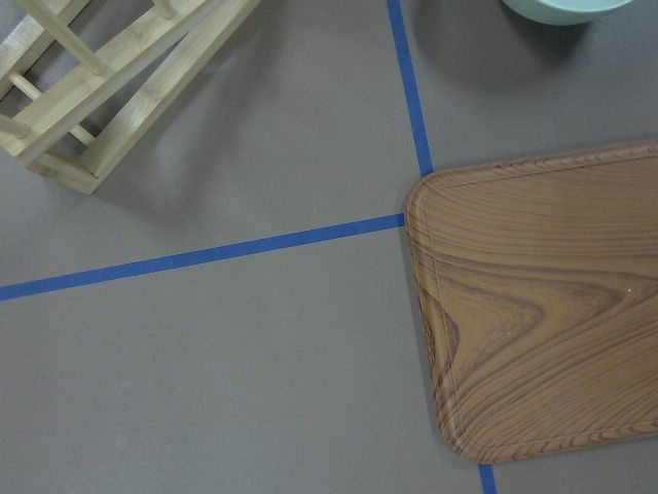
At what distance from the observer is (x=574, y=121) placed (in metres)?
0.363

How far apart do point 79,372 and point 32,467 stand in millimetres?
77

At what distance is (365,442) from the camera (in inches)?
13.68

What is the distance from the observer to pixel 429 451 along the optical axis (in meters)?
0.347

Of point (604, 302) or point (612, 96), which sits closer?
point (604, 302)

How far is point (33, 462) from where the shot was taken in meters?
0.345

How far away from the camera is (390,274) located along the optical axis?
1.165 feet

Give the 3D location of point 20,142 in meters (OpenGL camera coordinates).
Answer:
(-0.168, 0.058, -0.259)

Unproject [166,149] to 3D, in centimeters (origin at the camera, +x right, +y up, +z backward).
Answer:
(-12.3, 7.5, -36.0)

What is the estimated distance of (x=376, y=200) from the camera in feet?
1.177

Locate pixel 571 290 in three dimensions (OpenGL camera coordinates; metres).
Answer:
(0.173, -0.029, -0.342)

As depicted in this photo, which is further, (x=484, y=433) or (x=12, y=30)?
(x=12, y=30)

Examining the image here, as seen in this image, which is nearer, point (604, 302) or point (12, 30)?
point (604, 302)

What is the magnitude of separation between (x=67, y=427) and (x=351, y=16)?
37.2cm

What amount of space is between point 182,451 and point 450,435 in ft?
0.634

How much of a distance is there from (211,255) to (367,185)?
128 mm

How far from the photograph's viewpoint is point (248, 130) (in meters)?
0.362

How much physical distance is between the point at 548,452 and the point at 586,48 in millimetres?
303

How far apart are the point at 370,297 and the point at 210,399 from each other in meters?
0.139

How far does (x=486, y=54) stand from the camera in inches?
14.43

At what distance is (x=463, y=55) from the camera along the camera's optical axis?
0.367 metres
